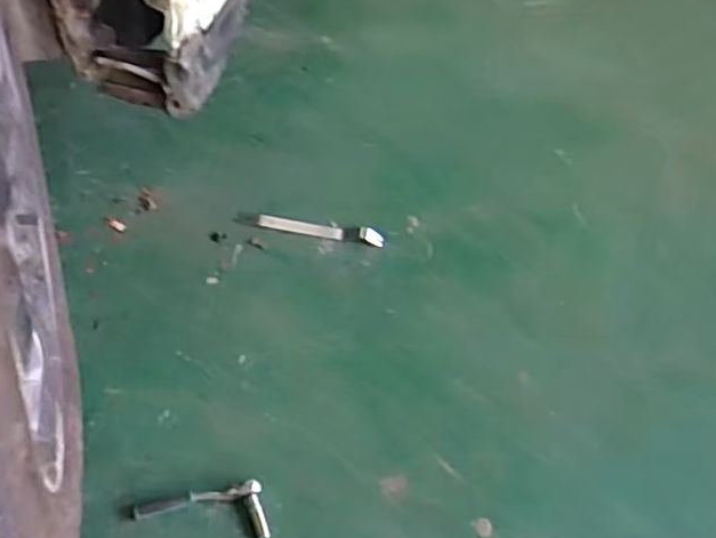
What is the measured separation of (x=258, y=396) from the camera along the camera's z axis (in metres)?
0.969

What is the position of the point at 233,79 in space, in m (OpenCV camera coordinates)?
(-0.230, -0.350, 1.328)

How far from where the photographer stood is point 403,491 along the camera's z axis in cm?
90.5

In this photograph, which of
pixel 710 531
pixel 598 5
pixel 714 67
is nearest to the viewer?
pixel 710 531

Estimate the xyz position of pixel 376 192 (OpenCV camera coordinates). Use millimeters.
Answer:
(29, -126, 1200)

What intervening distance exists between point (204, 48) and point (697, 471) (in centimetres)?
82.2

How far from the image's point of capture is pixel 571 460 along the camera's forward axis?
1.008 meters

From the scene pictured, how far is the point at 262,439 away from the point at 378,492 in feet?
0.519

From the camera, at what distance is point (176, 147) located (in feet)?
4.028

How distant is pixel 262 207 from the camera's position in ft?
3.859

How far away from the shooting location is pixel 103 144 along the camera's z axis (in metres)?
1.215

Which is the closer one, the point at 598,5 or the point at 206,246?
the point at 206,246

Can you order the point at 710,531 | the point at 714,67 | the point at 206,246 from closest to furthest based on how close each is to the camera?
1. the point at 710,531
2. the point at 206,246
3. the point at 714,67

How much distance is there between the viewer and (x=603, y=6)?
60.90 inches

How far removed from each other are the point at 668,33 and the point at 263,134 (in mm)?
830

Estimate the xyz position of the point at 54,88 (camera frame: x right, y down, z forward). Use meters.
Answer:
(-0.547, -0.325, 1.277)

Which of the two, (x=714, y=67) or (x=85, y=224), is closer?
(x=85, y=224)

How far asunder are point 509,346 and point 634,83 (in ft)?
1.778

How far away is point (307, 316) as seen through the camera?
1045 mm

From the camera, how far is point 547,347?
104.9 cm

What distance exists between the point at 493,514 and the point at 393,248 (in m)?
0.417

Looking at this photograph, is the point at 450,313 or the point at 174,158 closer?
the point at 450,313

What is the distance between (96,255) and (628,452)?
79.7 cm
